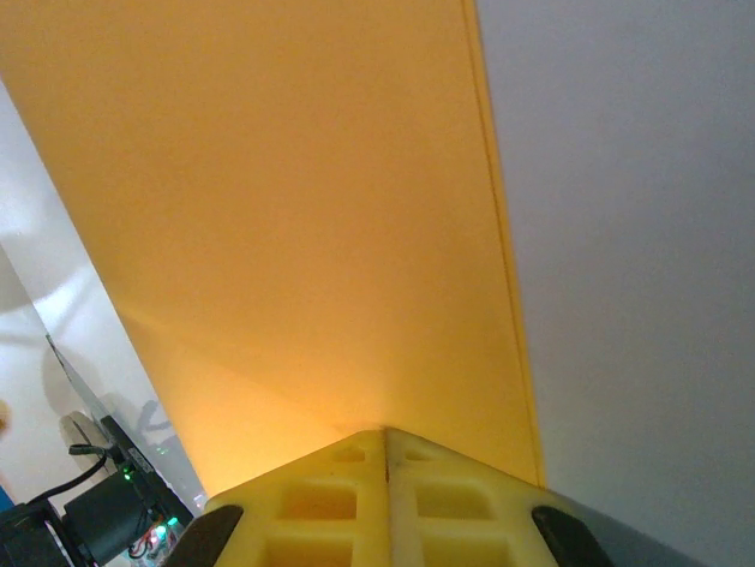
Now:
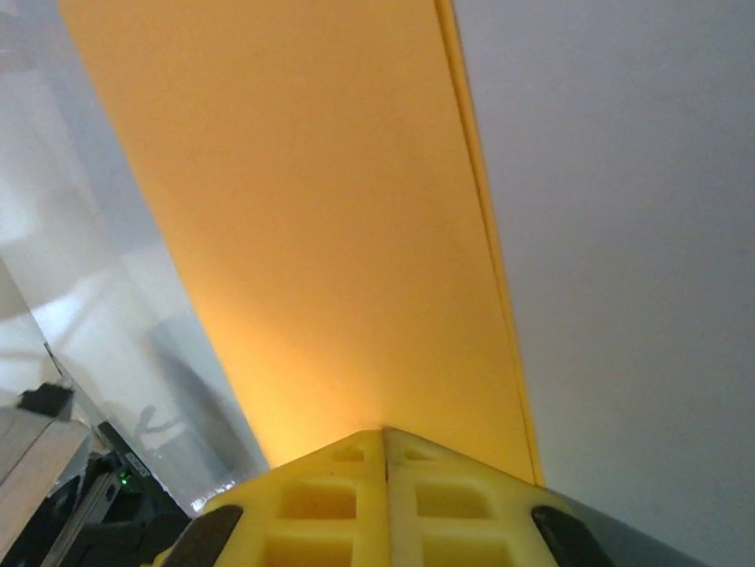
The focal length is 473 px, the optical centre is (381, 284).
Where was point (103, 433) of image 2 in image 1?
[106, 426]
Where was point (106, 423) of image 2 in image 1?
[108, 417]
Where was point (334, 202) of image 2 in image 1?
[383, 249]
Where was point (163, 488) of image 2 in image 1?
[167, 485]
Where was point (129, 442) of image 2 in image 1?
[131, 437]
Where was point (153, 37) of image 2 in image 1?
[184, 59]
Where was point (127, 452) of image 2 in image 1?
[130, 447]
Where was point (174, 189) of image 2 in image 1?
[199, 210]
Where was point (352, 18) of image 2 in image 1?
[422, 66]
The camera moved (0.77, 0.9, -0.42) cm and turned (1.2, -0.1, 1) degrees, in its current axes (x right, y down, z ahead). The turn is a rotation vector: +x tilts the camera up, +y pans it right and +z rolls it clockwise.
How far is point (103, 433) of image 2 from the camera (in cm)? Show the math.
Match in image 1: (106, 426)
Lens distortion: small
With the camera's turn undone = (106, 426) rotated by (-1.2, 0.1, -1) degrees = (108, 442)
Parallax in y = 442 − 433 = 9 px, too small to triangulate
Depth ≈ 48.3 cm
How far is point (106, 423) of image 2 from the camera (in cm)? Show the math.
Match in image 1: (108, 417)
Lens distortion: small
With the camera's turn undone = (108, 417) rotated by (-1.2, 0.1, -1) degrees = (110, 432)
Parallax in y = 432 − 423 = 9 px, too small to triangulate
Depth ≈ 49.4 cm
